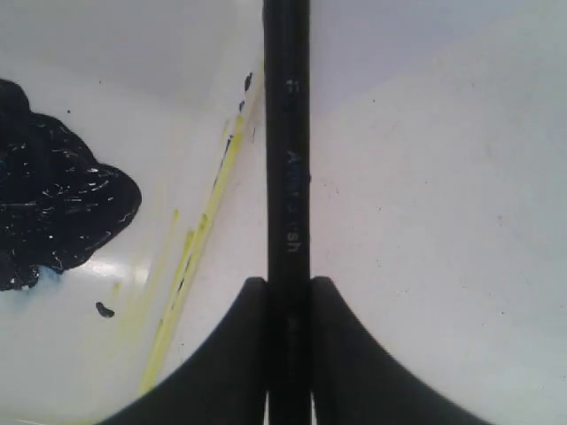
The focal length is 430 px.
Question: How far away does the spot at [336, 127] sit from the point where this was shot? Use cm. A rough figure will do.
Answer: In camera coordinates, the spot at [336, 127] has a depth of 21 centimetres.

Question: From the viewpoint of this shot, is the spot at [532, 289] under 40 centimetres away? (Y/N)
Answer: Y

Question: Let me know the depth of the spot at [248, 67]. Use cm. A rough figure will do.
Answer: The depth of the spot at [248, 67] is 19 centimetres.

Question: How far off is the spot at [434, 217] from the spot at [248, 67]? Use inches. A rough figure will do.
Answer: The distance separating the spot at [248, 67] and the spot at [434, 217] is roughly 5 inches.

